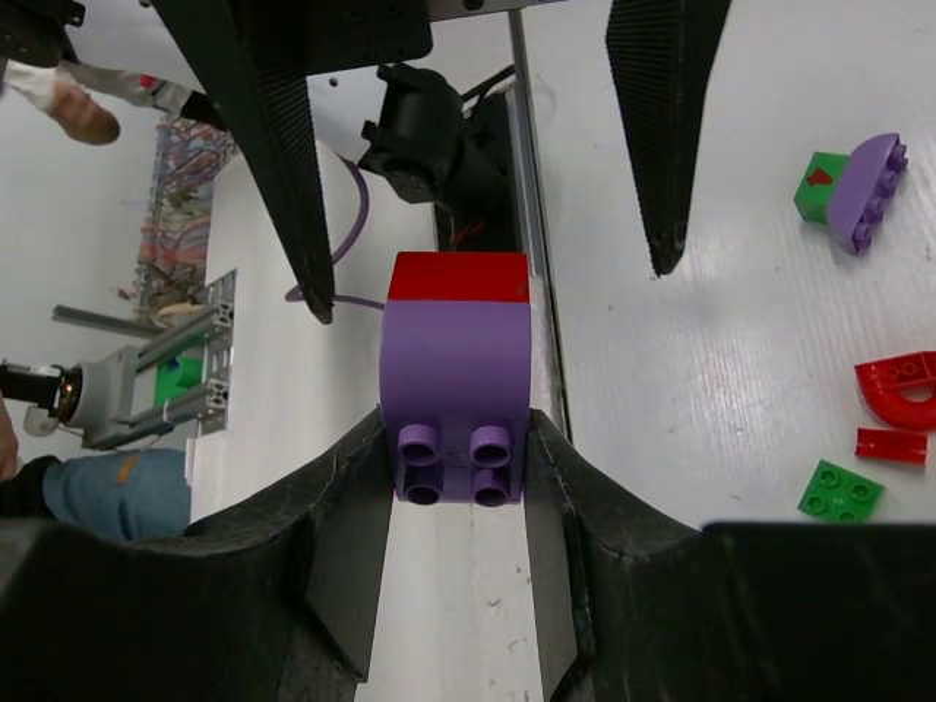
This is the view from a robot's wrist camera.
1. I need the width of the purple brick at x=454, y=357. Tell me briefly.
31 mm wide.
2. From where this photo was taken, how far away is the green block at x=840, y=496? Tell me briefly.
I'd say 308 mm.
3. Along the viewing direction, how far away is the purple brick at x=454, y=357? Tell me briefly.
Maybe 120 mm.
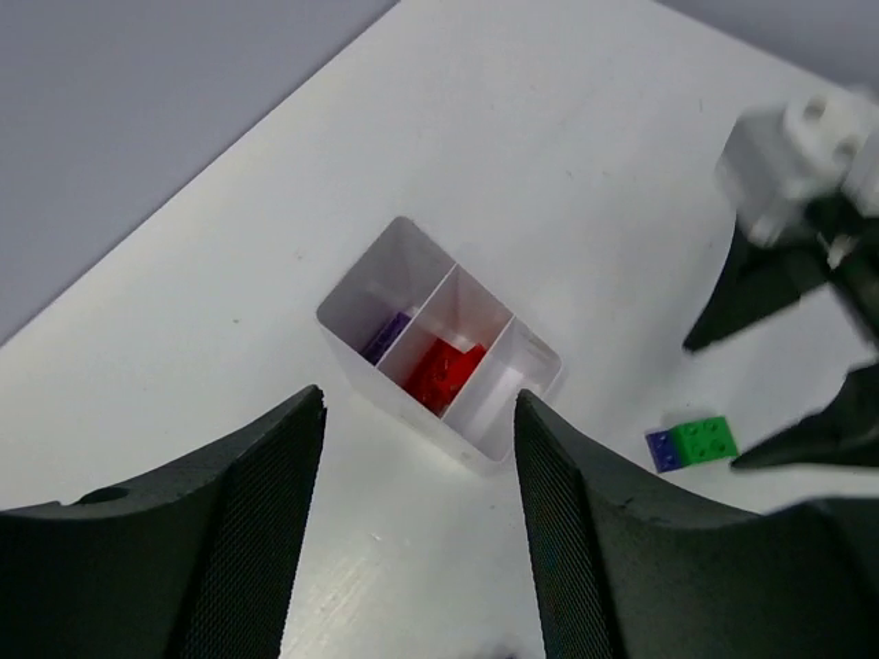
4. I need the width of the green brick. Tell me briefly.
31 mm wide.
5. From where this photo was taken, how far away is the white three-compartment tray? Tell me briefly.
I'd say 425 mm.
6. Along the viewing direction, how far away is the green brick? Tell me briefly.
Maybe 407 mm.
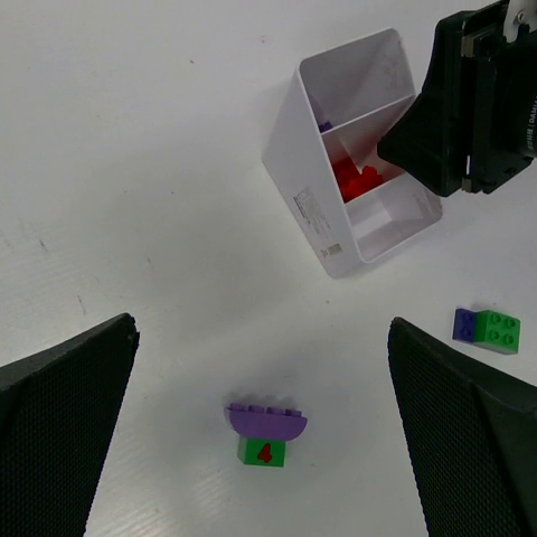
7. From where this photo was taken, how far away is the green brick at x=496, y=329? Tell me briefly.
I'd say 412 mm.
8. Along the viewing direction, how far away is the purple brick at x=463, y=329? Tell me briefly.
Maybe 424 mm.
